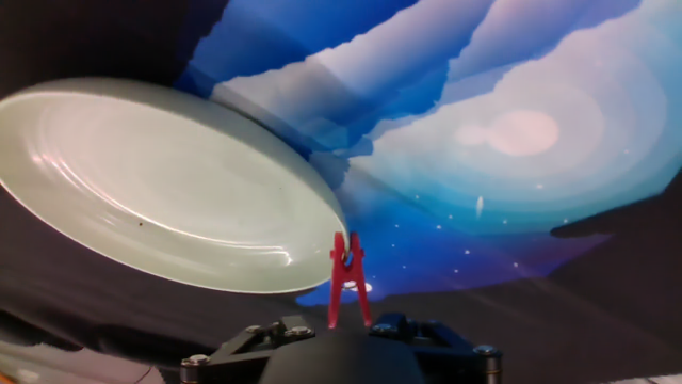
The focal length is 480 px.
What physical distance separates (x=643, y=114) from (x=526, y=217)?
0.087 m

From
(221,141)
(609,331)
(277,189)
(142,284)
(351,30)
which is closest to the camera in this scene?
(351,30)

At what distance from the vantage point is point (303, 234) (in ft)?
1.015

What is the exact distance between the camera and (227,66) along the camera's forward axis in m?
0.205

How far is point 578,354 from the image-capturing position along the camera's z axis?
1.414ft

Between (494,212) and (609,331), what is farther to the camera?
(609,331)

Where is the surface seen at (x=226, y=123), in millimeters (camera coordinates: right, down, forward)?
(-51, -32, 206)

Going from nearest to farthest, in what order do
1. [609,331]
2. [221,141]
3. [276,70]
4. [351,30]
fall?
[351,30]
[276,70]
[221,141]
[609,331]

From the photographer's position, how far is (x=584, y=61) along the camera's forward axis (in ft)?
0.566

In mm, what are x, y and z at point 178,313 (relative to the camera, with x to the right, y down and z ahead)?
(-183, 125, 530)

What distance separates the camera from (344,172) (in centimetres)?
25.6

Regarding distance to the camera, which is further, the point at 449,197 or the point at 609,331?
the point at 609,331

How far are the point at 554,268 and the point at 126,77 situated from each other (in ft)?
0.878

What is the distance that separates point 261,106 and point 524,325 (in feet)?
0.962

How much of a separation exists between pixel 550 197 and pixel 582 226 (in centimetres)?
3.3

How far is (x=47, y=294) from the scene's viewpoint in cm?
56.0

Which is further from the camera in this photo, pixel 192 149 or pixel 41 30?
pixel 192 149

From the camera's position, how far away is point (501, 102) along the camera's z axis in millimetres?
196

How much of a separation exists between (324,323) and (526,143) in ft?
1.043

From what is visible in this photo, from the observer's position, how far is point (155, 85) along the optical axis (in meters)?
0.202

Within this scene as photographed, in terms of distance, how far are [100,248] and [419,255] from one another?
214mm

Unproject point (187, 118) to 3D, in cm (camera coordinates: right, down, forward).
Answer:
(-6.4, -3.2, 19.4)

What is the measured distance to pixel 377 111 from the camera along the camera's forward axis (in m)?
0.213
